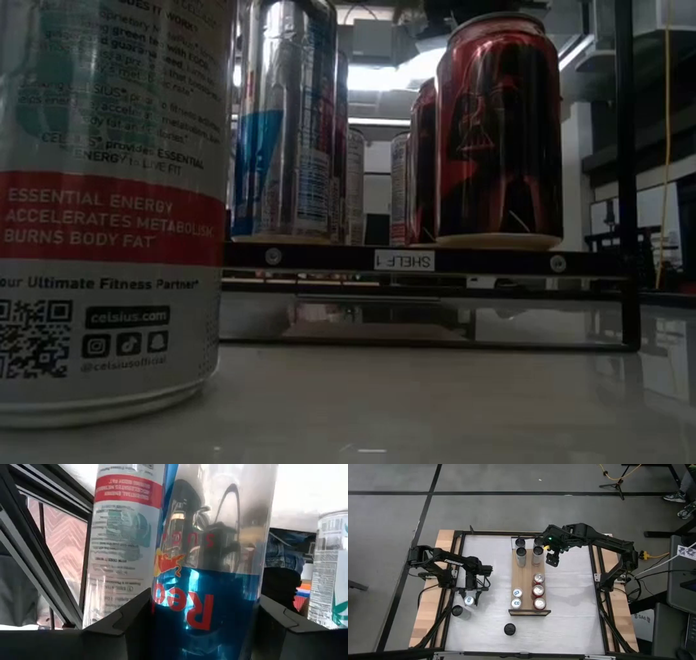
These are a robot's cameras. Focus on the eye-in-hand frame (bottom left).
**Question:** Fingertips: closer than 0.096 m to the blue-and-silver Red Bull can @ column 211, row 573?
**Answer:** yep

